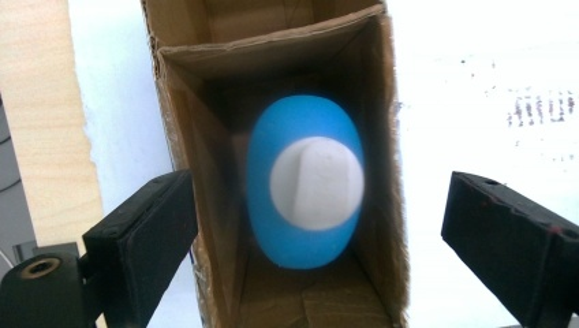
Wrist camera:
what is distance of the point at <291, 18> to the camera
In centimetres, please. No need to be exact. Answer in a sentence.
The point at <291, 18> lies at roughly 28 centimeters from the camera.

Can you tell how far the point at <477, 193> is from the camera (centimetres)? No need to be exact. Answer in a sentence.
In camera coordinates, the point at <477, 193> has a depth of 8 centimeters.

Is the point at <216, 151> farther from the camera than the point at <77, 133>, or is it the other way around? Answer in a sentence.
Depth comparison of the point at <216, 151> and the point at <77, 133>: the farther is the point at <77, 133>.

